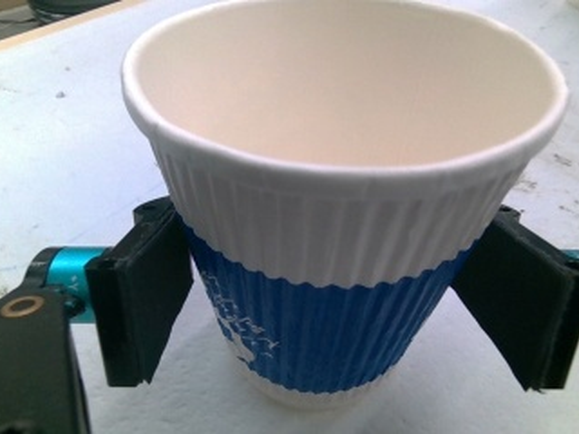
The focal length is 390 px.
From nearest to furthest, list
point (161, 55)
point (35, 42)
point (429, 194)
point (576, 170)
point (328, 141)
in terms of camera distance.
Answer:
point (429, 194) → point (161, 55) → point (328, 141) → point (576, 170) → point (35, 42)

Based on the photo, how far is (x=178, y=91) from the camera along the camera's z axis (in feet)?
0.261

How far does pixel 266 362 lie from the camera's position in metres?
0.093

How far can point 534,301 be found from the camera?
7.0 centimetres

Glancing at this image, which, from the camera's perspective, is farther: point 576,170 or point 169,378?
point 576,170

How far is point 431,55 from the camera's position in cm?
8.5

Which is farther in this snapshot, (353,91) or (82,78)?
(82,78)

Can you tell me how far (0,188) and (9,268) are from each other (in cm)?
5.3

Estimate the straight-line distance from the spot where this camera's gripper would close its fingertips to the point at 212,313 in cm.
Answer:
5.1

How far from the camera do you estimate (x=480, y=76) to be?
0.253 ft

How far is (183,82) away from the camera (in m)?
0.081

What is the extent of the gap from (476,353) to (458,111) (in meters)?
0.087

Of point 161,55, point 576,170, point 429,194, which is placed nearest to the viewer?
point 429,194

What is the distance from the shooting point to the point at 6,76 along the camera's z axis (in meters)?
0.256

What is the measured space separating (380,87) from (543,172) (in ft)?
0.457

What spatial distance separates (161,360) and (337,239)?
0.099 metres

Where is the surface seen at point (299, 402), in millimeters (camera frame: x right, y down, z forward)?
(3, 53, 112)

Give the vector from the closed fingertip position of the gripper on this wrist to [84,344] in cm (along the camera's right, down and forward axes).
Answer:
(-7.3, 3.3, 0.9)

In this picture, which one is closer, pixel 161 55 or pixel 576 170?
pixel 161 55

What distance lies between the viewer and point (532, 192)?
7.07 inches

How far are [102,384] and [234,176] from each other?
10.4 centimetres

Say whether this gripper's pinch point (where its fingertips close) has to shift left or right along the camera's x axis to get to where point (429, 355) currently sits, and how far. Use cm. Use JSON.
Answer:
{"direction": "right", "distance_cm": 3.8}

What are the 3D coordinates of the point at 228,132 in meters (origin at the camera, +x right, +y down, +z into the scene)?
(-0.014, -0.020, 0.093)

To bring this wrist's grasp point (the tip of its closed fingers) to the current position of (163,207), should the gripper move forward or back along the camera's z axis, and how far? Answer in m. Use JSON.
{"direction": "back", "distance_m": 0.025}

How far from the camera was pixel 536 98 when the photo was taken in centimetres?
6.5

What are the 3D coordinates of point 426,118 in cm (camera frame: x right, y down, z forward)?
(3.0, -2.2, 8.7)

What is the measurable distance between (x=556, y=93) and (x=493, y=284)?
0.125 feet
